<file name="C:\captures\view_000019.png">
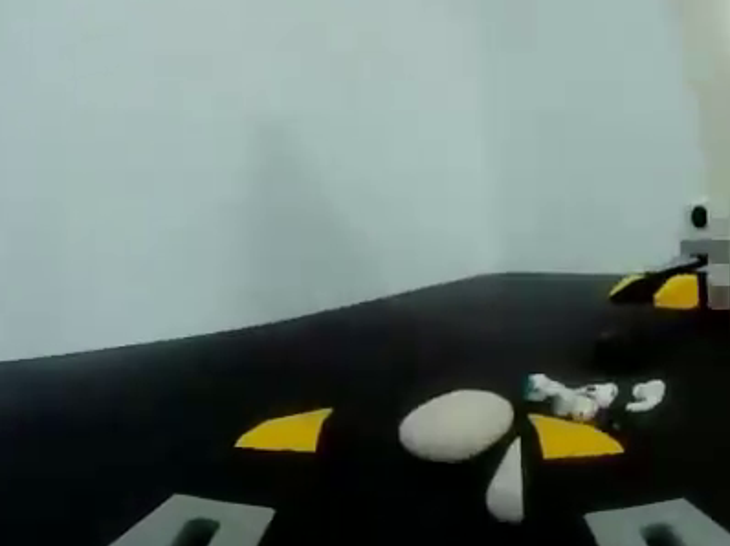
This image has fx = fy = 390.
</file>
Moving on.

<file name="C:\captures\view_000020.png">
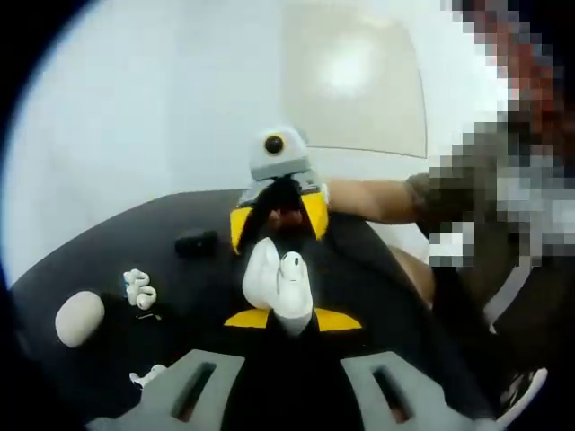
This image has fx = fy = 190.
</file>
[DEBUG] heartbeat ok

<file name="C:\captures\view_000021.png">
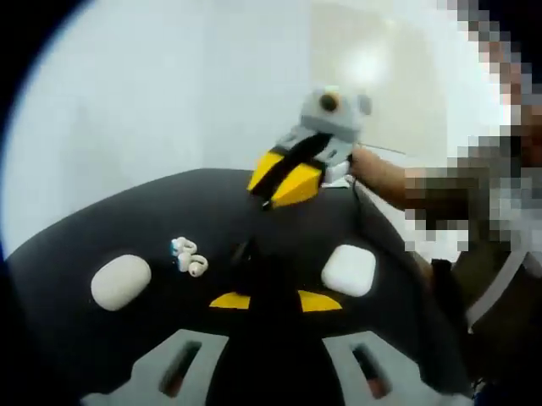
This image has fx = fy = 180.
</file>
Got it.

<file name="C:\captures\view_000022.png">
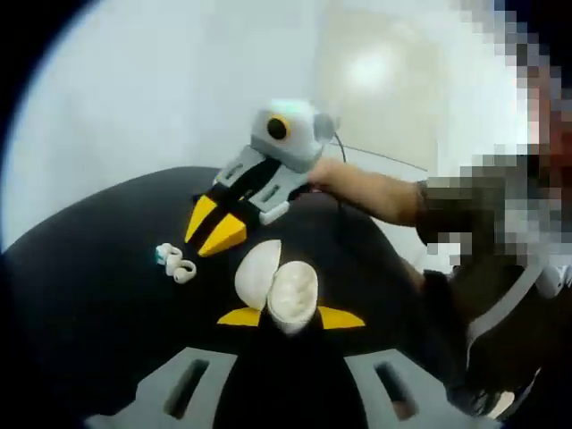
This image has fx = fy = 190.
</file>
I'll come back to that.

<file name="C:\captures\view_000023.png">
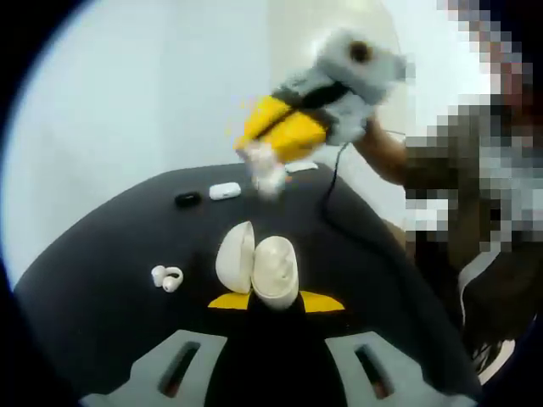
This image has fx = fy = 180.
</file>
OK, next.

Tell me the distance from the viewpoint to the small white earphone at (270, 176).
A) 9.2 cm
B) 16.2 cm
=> A) 9.2 cm
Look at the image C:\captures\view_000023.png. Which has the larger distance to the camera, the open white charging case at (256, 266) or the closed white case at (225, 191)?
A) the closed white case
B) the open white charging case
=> A) the closed white case
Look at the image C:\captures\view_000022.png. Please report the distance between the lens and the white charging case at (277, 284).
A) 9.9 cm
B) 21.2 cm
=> A) 9.9 cm
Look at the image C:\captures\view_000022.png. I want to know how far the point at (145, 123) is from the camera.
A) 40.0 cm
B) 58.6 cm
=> A) 40.0 cm
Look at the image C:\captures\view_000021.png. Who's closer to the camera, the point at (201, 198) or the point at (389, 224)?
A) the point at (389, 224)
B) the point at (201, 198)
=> A) the point at (389, 224)
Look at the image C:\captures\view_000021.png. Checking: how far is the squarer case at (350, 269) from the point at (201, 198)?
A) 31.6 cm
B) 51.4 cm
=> A) 31.6 cm
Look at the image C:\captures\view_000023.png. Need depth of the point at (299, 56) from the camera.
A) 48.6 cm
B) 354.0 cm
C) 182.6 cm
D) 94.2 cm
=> A) 48.6 cm
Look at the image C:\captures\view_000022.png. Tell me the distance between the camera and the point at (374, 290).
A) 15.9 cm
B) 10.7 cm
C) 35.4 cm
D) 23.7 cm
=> A) 15.9 cm
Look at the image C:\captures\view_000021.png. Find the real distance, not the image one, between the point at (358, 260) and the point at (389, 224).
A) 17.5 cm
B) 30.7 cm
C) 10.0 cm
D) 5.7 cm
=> A) 17.5 cm
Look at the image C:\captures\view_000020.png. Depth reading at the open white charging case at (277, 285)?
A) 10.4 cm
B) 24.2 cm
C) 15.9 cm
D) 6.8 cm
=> A) 10.4 cm
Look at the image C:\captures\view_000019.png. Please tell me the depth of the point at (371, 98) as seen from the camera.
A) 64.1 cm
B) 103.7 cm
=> A) 64.1 cm
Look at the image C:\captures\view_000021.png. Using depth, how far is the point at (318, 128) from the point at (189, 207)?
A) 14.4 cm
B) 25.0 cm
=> B) 25.0 cm
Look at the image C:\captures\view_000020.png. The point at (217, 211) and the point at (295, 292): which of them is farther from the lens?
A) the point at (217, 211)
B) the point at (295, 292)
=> A) the point at (217, 211)
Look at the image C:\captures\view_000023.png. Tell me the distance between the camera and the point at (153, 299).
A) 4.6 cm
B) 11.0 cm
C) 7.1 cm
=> B) 11.0 cm
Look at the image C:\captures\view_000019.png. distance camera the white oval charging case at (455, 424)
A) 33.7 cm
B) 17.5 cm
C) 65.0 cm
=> B) 17.5 cm
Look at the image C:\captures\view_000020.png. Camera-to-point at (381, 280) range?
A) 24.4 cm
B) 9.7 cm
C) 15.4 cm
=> C) 15.4 cm
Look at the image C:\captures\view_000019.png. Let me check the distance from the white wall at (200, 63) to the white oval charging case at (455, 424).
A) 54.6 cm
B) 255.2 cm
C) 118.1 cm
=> A) 54.6 cm
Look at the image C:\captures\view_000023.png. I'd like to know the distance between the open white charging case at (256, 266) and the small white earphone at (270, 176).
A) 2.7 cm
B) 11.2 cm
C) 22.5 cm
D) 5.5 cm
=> D) 5.5 cm
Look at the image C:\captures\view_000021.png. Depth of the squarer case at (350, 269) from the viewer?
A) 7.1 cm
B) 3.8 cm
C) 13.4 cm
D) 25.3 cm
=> C) 13.4 cm
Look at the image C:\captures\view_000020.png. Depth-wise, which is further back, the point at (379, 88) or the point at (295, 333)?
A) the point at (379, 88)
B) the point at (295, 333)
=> A) the point at (379, 88)
